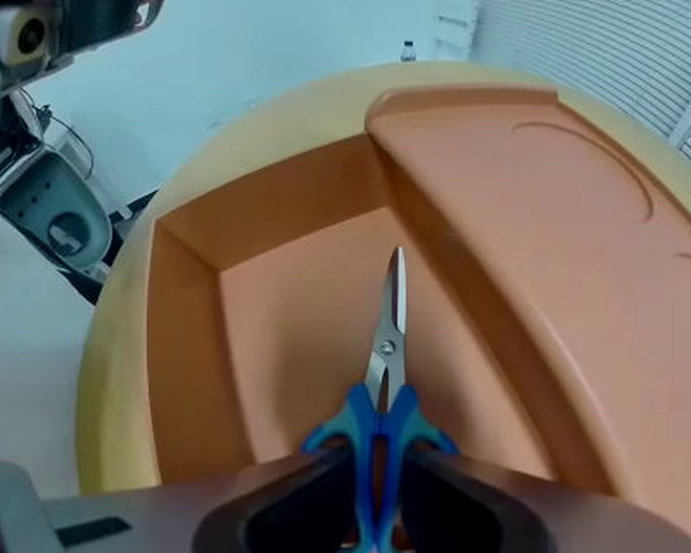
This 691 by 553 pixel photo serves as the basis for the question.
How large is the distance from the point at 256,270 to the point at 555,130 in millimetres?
203

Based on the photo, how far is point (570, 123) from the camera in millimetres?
115

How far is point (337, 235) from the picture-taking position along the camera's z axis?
0.588 feet

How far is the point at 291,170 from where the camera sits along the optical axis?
0.143 meters

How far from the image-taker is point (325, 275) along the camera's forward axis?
165 millimetres

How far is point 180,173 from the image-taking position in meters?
0.276

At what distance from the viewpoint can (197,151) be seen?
11.85 inches

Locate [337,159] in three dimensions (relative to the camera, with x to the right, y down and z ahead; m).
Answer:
(-0.005, -0.066, 0.146)

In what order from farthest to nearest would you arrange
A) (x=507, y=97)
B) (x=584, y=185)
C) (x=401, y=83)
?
1. (x=401, y=83)
2. (x=507, y=97)
3. (x=584, y=185)

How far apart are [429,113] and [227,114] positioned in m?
1.767

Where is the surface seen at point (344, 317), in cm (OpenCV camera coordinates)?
(-0.1, 2.3, 14.9)

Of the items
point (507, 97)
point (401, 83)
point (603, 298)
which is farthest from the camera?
point (401, 83)

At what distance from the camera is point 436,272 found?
0.149 meters

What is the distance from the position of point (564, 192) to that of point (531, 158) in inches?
0.93

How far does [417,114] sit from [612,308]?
0.126 meters

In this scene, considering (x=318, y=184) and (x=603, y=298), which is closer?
(x=603, y=298)

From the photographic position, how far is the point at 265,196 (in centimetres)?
15.1

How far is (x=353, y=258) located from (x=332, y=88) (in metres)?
0.333

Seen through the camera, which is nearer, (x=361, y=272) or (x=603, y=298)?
(x=603, y=298)

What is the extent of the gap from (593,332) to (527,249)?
3.5 cm

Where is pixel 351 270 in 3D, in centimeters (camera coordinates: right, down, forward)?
(0.4, -0.4, 16.3)

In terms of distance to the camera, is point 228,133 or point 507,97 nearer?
point 507,97

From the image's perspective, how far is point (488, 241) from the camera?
0.080 m
